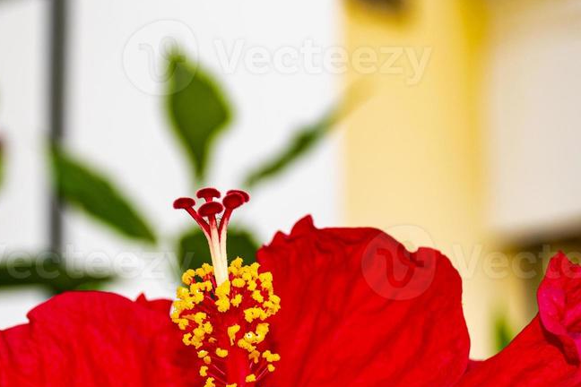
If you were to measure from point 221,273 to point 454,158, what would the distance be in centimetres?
193

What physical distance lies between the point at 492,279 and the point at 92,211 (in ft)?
5.16

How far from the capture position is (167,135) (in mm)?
1543

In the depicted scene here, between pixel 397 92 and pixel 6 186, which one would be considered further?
pixel 397 92

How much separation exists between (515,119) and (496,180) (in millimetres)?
103

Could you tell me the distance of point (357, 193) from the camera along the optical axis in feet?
6.50

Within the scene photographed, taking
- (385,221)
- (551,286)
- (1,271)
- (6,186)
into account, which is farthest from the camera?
(385,221)

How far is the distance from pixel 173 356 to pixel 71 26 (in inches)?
50.4

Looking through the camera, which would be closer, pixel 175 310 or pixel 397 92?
pixel 175 310

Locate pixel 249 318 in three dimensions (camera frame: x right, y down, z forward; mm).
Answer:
(-9, 29, 313)

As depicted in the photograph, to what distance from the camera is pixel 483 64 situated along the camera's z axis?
90.6 inches

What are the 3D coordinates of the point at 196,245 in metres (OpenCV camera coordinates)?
(-0.03, 0.02, 0.50)

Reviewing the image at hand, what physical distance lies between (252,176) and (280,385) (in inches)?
14.1

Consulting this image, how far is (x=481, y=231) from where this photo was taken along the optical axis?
225cm

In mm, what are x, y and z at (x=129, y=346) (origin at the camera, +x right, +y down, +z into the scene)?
(-37, 35, 310)

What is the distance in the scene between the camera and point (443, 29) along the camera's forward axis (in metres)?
2.24

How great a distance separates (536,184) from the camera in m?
2.21

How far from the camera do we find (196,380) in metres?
0.32

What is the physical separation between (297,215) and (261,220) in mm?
53

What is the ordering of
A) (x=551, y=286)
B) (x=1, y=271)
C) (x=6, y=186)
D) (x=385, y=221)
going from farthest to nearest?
(x=385, y=221)
(x=6, y=186)
(x=1, y=271)
(x=551, y=286)

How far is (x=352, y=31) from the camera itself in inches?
79.7

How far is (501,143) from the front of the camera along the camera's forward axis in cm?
226

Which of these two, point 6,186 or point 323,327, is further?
point 6,186
